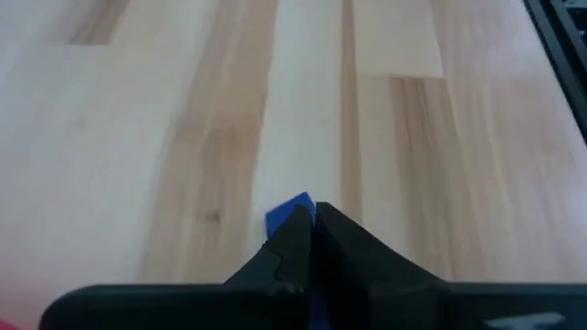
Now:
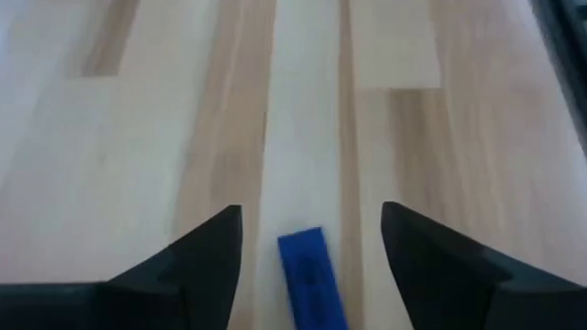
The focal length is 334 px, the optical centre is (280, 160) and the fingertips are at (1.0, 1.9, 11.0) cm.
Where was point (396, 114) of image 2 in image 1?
[398, 97]
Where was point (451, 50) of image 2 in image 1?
[452, 45]
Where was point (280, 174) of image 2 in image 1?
[277, 145]
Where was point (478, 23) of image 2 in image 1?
[477, 24]
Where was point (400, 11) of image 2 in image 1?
[402, 8]
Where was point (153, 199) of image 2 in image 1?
[138, 164]
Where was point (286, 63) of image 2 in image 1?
[287, 46]
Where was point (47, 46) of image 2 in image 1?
[31, 19]
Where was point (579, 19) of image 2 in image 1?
[569, 18]
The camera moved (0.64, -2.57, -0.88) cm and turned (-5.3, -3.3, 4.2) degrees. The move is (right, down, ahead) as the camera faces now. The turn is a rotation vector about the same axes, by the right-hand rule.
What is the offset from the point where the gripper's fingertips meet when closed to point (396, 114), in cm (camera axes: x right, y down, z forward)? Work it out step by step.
Match in image 1: (398, 97)
Lens distortion: small
With the camera's turn undone = (398, 97) rotated by (5.3, 3.3, -4.2) degrees = (417, 53)
Disparity in y = 53 - 114 = -61 px
Pixels from centre = 53 - 160 = -107 px
Depth = (focal length * move down - pixels from centre * move ahead) / disparity = (334 * (-2.57) - (-107) * (-0.88)) / (-61) = (-858.38 - 94.16) / (-61) = -952.54 / (-61) = 15.6 cm
Right of the camera = (x - centre x) * depth / focal length = (396 - 280) * 15.6 / 334 = 5.4 cm
Down from the camera = (y - centre y) * depth / focal length = (114 - 160) * 15.6 / 334 = -2.1 cm
From the fingertips = (right, down, depth) - fingertips = (5.4, -2.1, 15.6) - (1.0, 1.9, 11.0) = (4.4, -4.0, 4.6) cm
Is that point where the fingertips would close? no
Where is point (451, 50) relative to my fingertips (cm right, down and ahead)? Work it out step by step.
Match in image 1: (452, 45)
Lens distortion: small
With the camera's turn undone = (452, 45) rotated by (5.3, 3.3, -4.2) degrees = (474, -9)
Disparity in y = -9 - 50 = -59 px
Pixels from centre = -9 - 160 = -169 px
Depth = (focal length * move down - pixels from centre * move ahead) / disparity = (334 * (-2.57) - (-169) * (-0.88)) / (-59) = (-858.38 - 148.72) / (-59) = -1007.1 / (-59) = 17.1 cm
Right of the camera = (x - centre x) * depth / focal length = (451 - 280) * 17.1 / 334 = 8.8 cm
Down from the camera = (y - centre y) * depth / focal length = (50 - 160) * 17.1 / 334 = -5.6 cm
From the fingertips = (right, down, depth) - fingertips = (8.8, -5.6, 17.1) - (1.0, 1.9, 11.0) = (7.8, -7.5, 6.1) cm
Is that point where the fingertips would close? no
